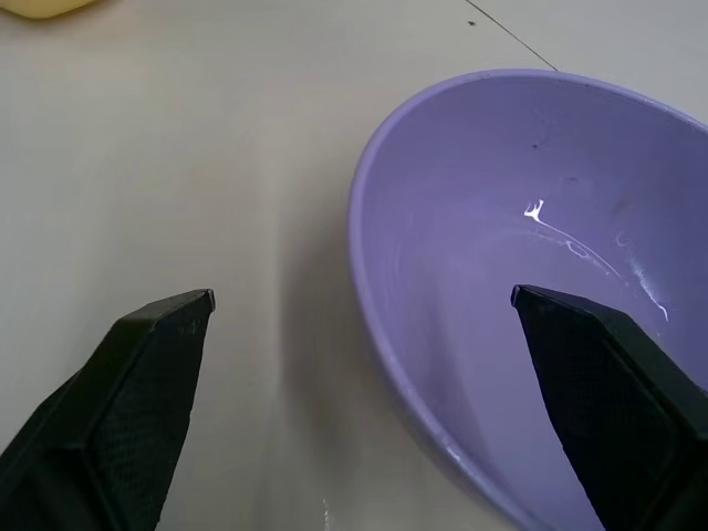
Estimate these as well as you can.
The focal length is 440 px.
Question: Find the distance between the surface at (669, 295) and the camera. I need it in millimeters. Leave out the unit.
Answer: 158

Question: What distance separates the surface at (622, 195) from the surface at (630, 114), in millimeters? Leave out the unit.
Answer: 30

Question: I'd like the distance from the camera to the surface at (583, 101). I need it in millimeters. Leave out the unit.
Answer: 142

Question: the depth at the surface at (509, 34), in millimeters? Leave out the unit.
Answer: 253

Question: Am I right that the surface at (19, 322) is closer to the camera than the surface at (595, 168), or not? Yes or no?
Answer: Yes

